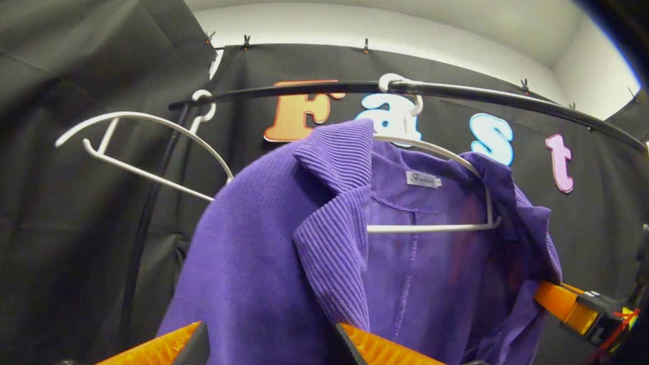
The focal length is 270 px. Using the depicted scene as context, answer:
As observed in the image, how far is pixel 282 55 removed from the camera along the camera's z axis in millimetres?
1017

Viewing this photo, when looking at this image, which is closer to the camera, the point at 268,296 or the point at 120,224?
the point at 268,296

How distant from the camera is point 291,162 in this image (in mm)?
180

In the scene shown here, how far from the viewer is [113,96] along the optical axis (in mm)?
510

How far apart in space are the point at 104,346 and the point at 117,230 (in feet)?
1.563

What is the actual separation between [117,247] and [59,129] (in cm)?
45.2

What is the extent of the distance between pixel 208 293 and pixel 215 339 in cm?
3.5

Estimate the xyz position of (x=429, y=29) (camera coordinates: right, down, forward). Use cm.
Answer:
(87.9, -133.4, 157.3)

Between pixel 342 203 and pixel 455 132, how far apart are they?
2.876 feet

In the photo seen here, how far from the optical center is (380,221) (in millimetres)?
244

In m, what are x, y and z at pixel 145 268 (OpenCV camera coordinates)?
(-0.599, 0.327, 0.688)

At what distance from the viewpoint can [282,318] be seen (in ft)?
0.465

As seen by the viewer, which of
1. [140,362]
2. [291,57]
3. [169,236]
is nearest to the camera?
[140,362]

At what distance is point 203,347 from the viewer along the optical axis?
109 millimetres

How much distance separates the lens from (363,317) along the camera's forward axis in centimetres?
13.7

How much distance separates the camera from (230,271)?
146mm

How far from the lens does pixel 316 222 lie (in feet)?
0.509

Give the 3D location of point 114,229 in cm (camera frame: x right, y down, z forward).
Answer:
(-61.4, 14.7, 57.7)

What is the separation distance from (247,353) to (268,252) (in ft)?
0.259

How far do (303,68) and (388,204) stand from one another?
91.8 centimetres

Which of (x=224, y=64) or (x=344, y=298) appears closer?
(x=344, y=298)

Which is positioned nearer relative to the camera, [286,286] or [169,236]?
[286,286]

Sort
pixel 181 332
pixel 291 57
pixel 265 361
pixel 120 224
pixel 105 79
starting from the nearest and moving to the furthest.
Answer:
pixel 181 332
pixel 265 361
pixel 105 79
pixel 120 224
pixel 291 57
